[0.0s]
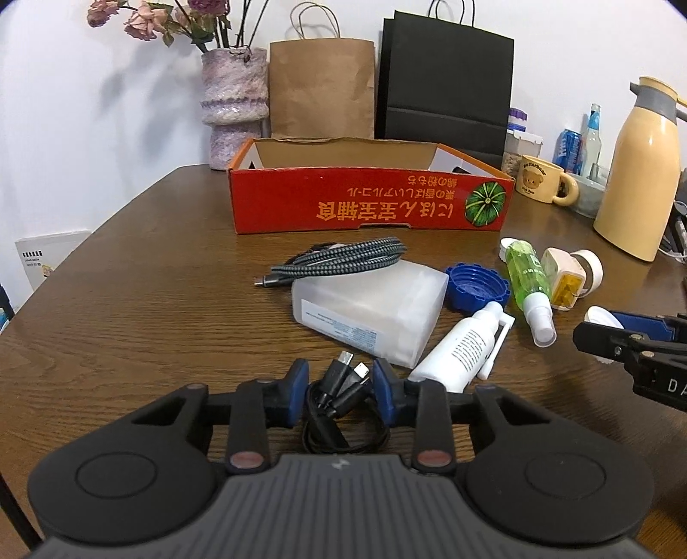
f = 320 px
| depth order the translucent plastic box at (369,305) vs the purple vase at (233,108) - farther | The purple vase. |
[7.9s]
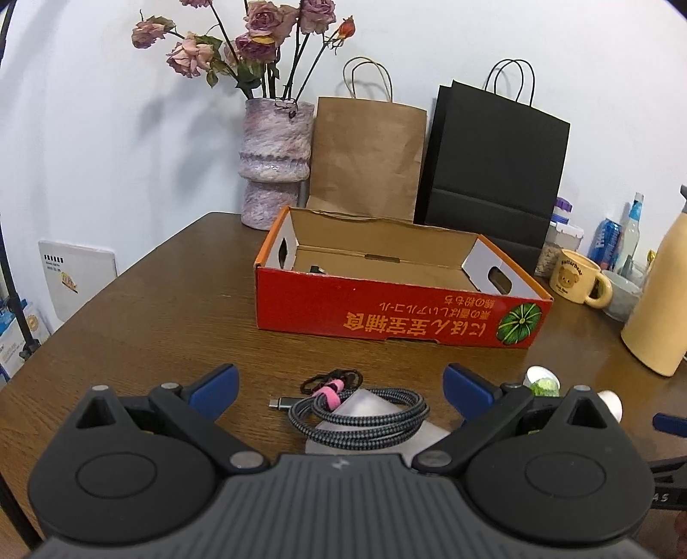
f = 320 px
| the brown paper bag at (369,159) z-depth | 22 inches. |
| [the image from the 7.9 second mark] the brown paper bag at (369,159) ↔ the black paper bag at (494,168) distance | 9 inches. |
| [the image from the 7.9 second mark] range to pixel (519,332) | 13 inches. |
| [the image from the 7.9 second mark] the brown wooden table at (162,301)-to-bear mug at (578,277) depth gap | 6 inches. |
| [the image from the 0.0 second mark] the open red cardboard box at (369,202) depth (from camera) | 13 inches. |
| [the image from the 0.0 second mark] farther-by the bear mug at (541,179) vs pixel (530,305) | 12 inches. |
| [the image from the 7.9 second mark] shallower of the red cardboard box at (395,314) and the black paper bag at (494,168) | The red cardboard box. |
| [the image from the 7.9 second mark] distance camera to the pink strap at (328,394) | 9 inches. |
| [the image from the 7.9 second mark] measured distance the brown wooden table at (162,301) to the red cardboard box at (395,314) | 10 inches. |
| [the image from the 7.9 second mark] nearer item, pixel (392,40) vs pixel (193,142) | Pixel (392,40). |
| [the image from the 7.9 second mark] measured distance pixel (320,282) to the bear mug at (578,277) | 20 inches. |
